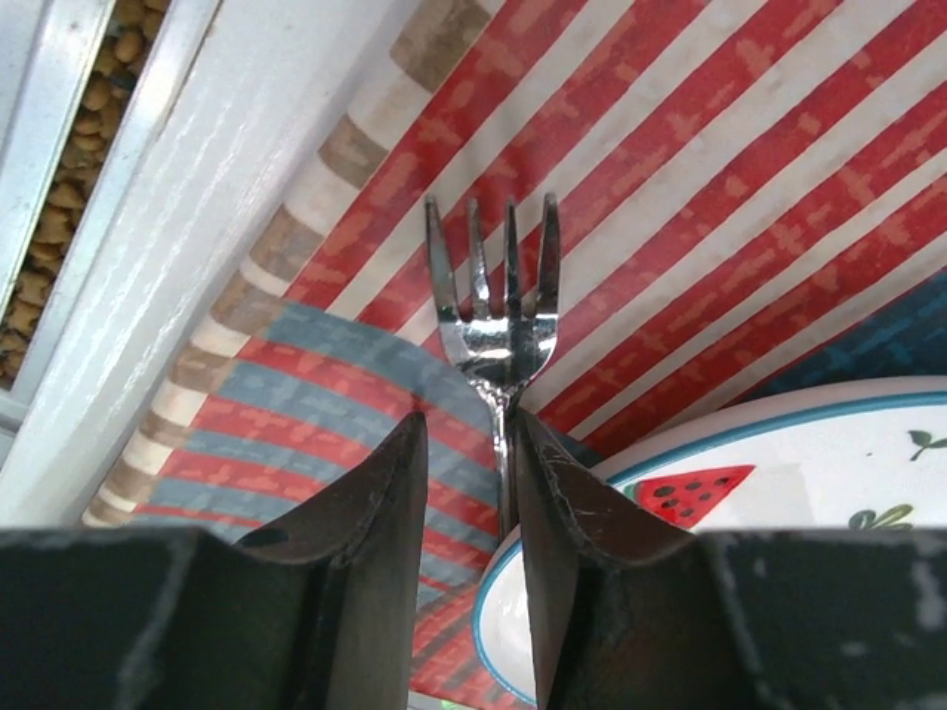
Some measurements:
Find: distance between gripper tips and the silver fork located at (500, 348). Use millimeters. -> 31
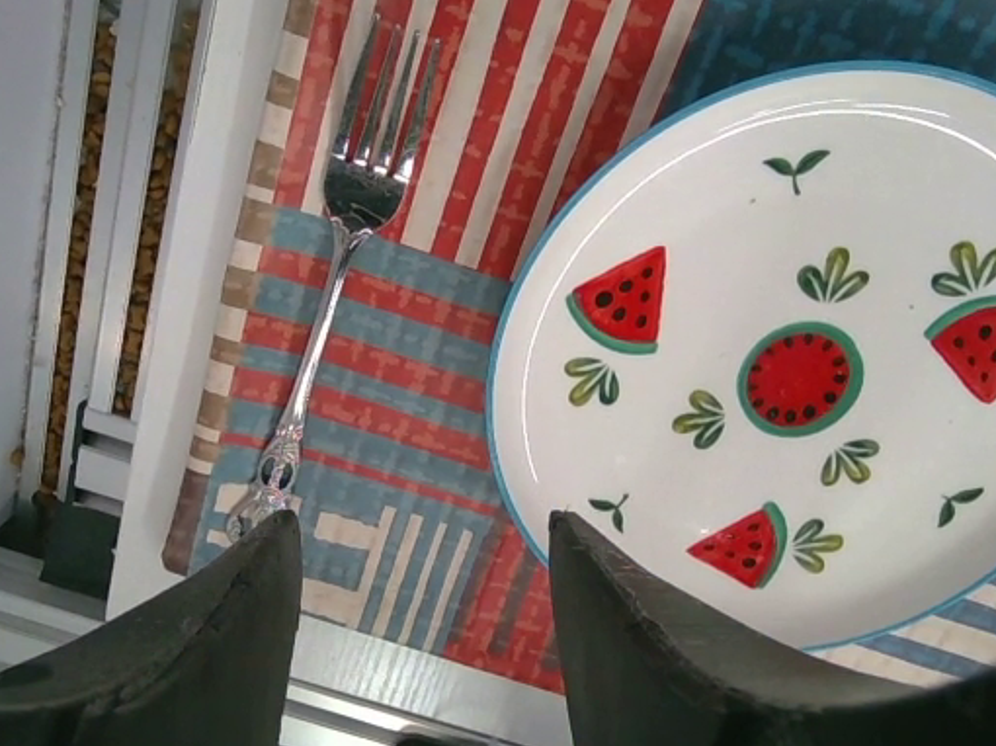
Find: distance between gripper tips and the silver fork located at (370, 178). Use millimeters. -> 141
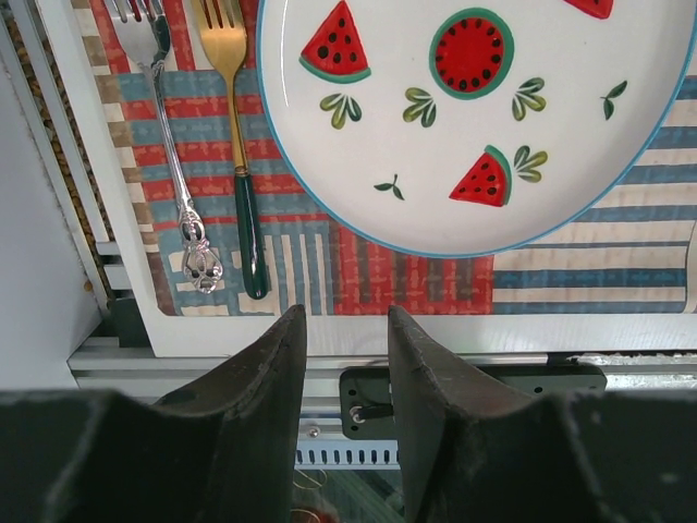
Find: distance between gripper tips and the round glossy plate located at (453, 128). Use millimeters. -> 135
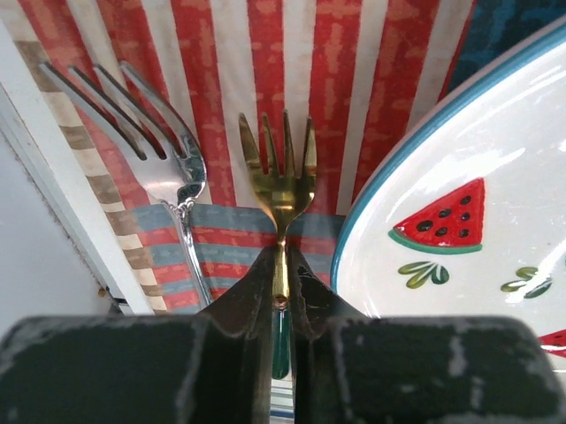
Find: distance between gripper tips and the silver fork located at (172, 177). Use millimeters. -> 56
